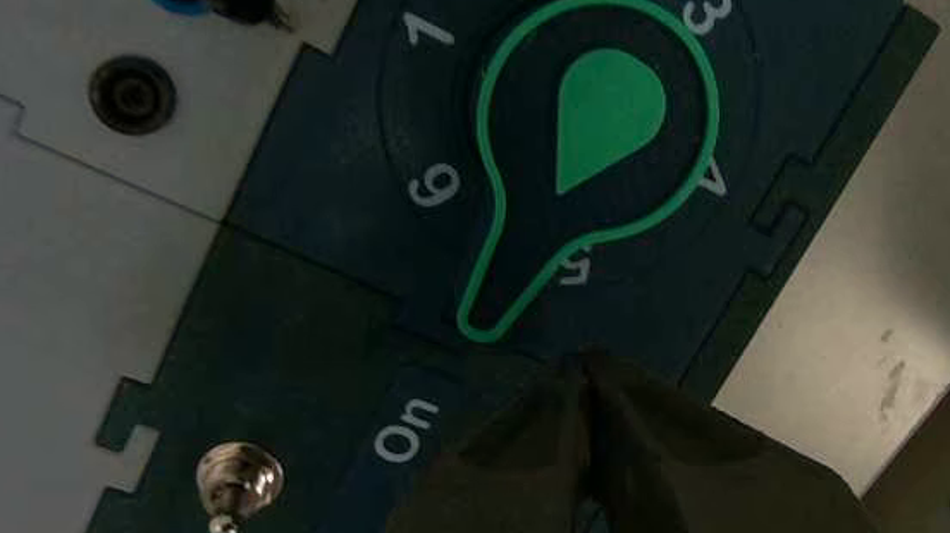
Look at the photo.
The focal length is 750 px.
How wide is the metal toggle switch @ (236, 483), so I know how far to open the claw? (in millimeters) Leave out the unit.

16

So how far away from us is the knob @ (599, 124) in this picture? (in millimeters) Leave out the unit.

122

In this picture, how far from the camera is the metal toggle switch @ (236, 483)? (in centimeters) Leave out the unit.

14.9

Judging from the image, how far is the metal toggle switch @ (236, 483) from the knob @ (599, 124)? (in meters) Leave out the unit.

0.101

